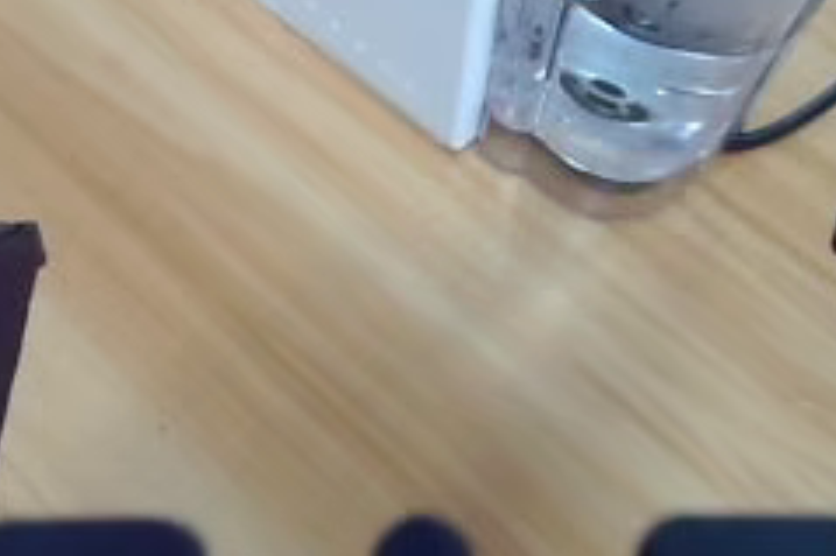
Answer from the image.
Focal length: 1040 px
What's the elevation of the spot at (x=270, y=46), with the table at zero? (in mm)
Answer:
Around 0 millimeters
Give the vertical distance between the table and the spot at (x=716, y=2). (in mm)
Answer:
Around 109 millimeters
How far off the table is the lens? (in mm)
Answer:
Around 306 millimeters
